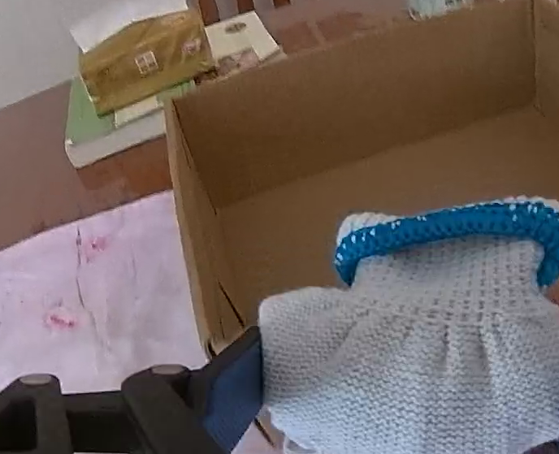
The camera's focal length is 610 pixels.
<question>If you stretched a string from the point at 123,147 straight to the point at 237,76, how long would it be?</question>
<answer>8.2 inches</answer>
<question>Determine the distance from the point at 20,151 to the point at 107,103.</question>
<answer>5.3 inches</answer>
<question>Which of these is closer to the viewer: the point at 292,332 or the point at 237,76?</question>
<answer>the point at 292,332</answer>
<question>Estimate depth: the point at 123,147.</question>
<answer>22.4 inches</answer>
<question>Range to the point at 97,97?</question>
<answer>22.3 inches</answer>
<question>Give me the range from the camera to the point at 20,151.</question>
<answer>24.6 inches</answer>
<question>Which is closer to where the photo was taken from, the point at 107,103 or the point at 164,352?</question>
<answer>the point at 164,352</answer>
